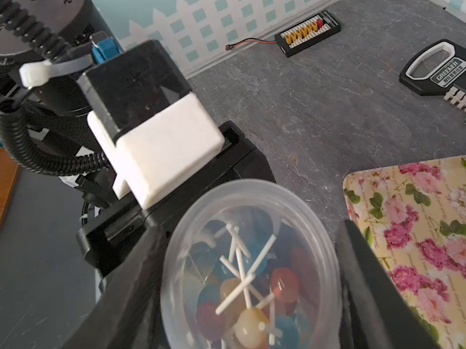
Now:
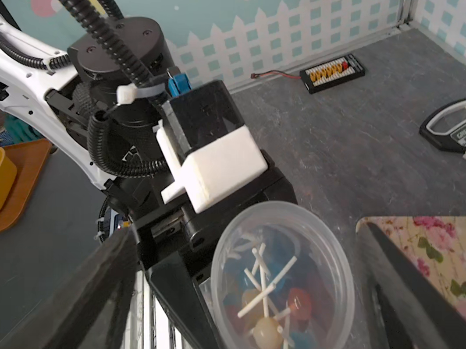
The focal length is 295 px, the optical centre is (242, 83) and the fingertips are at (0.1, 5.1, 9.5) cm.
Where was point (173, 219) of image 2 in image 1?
[131, 215]
